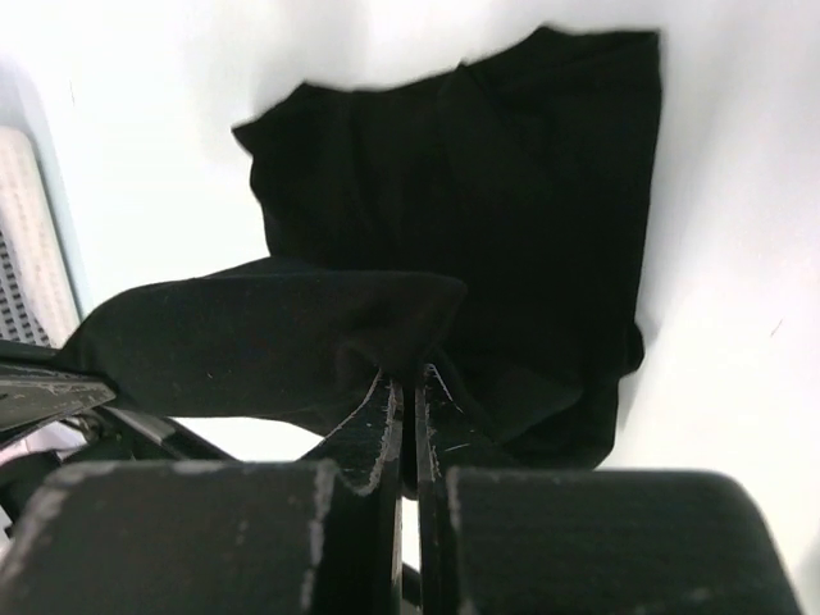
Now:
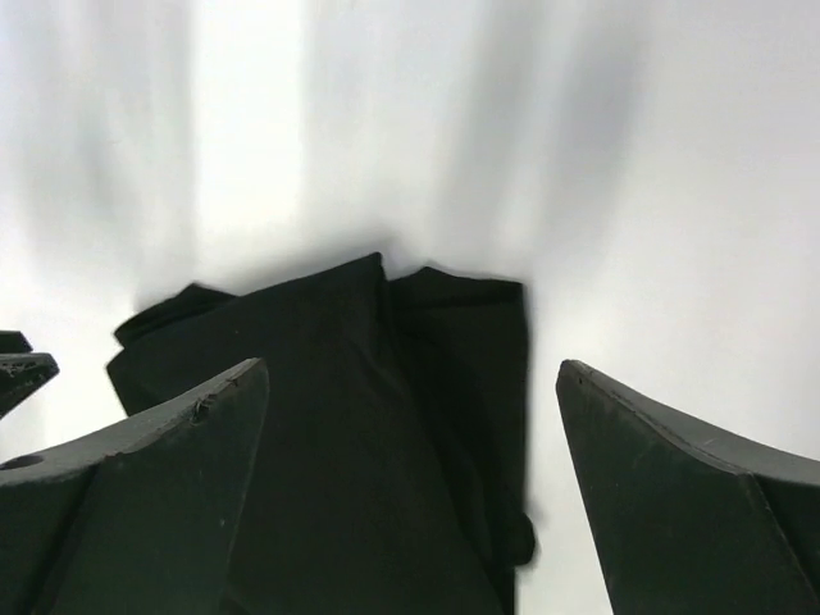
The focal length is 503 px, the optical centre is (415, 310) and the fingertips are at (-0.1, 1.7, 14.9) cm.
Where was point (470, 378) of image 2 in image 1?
[583, 156]
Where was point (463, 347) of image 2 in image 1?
[577, 118]
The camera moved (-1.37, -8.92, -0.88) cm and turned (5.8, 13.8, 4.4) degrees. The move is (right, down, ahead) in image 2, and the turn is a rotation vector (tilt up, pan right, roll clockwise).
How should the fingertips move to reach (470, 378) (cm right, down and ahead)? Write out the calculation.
Match in image 1: (583, 156)
Lens distortion: small
With the camera's turn undone = (583, 156) rotated by (-5.8, -13.8, -4.4) degrees = (444, 209)
Parallax in y = 209 − 378 = -169 px
Pixels from centre = 209 − 310 = -101 px
Depth = (focal length × move down − pixels from centre × move ahead) / parallax = (503 × (-8.92) − (-101) × (-0.88)) / (-169) = (-4486.76 − 88.88) / (-169) = -4575.64 / (-169) = 27.1 cm
Right of the camera = (x − centre x) × depth / focal length = (470 − 415) × 27.1 / 503 = 3.0 cm
Down from the camera = (y − centre y) × depth / focal length = (378 − 310) × 27.1 / 503 = 3.7 cm
Offset = (right, down, depth) − fingertips = (3.0, 3.7, 27.1) − (-0.1, 1.7, 14.9) = (3.1, 2.0, 12.2) cm
Would closing now pinch that exact spot? no
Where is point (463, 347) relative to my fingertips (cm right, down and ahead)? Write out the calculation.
Match in image 1: (577, 118)
Lens distortion: small
With the camera's turn undone = (577, 118) rotated by (-5.8, -13.8, -4.4) degrees = (436, 175)
Parallax in y = 175 − 347 = -172 px
Pixels from centre = 175 − 310 = -135 px
Depth = (focal length × move down − pixels from centre × move ahead) / parallax = (503 × (-8.92) − (-135) × (-0.88)) / (-172) = (-4486.76 − 118.8) / (-172) = -4605.56 / (-172) = 26.8 cm
Right of the camera = (x − centre x) × depth / focal length = (463 − 415) × 26.8 / 503 = 2.6 cm
Down from the camera = (y − centre y) × depth / focal length = (347 − 310) × 26.8 / 503 = 2.0 cm
Offset = (right, down, depth) − fingertips = (2.6, 2.0, 26.8) − (-0.1, 1.7, 14.9) = (2.7, 0.3, 11.9) cm
Would closing now pinch that exact spot? no
